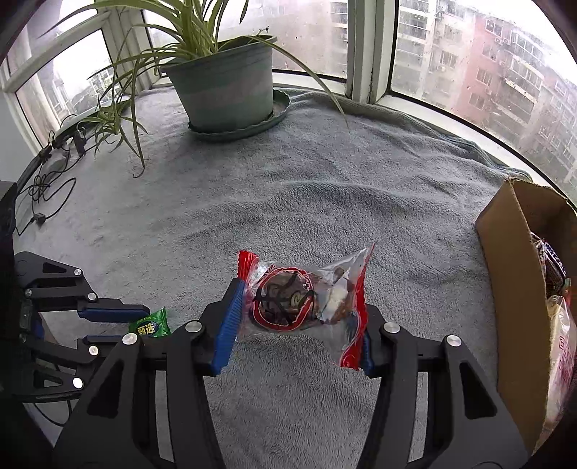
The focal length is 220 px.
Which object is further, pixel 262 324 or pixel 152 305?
pixel 152 305

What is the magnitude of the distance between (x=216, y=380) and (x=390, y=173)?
231 mm

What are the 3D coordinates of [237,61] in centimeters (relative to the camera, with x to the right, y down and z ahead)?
(-5.3, -17.0, 17.7)

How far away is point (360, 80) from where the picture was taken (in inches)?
9.49

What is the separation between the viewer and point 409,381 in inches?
1.85

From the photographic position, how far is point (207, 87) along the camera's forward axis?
193mm

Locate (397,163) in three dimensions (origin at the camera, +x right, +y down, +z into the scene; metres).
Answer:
(0.115, -0.068, 0.211)

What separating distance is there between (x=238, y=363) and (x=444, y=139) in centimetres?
34.0

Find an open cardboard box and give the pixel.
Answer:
[505,274]

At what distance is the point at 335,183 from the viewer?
19.5cm

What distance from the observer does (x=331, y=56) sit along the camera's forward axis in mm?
281

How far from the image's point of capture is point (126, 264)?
0.17 metres

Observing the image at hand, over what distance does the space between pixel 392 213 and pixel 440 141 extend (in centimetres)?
15.6

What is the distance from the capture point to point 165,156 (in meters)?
0.25

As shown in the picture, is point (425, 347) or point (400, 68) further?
point (400, 68)

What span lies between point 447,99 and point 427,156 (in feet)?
0.43

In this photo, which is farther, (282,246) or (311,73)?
(311,73)

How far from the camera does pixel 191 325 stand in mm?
77

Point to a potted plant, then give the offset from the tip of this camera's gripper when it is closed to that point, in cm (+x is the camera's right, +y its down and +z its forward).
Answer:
(223, 87), offset (-7.2, -18.8, 6.9)
